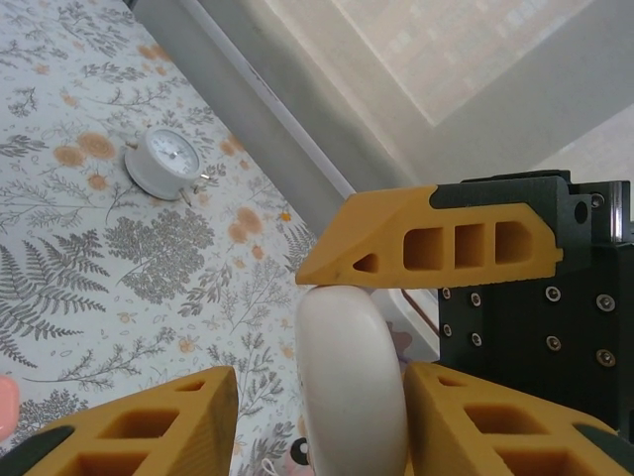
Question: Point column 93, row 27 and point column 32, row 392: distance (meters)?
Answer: 0.521 meters

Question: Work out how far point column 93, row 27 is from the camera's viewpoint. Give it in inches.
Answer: 22.4 inches

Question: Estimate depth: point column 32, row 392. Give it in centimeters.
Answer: 28.9 centimeters

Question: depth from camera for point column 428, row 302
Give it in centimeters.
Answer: 66.1 centimeters

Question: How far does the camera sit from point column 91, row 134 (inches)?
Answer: 18.1 inches

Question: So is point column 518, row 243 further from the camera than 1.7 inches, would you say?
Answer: yes

